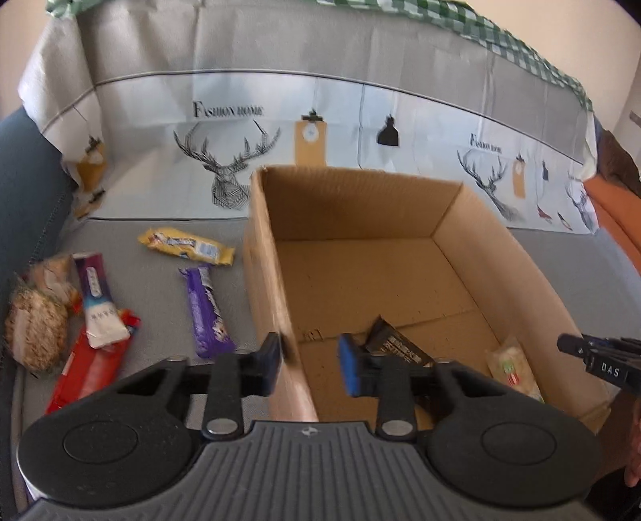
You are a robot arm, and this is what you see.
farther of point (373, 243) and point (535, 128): Point (535, 128).
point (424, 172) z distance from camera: 58 cm.
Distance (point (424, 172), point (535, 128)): 48 cm.
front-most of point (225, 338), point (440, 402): Point (440, 402).
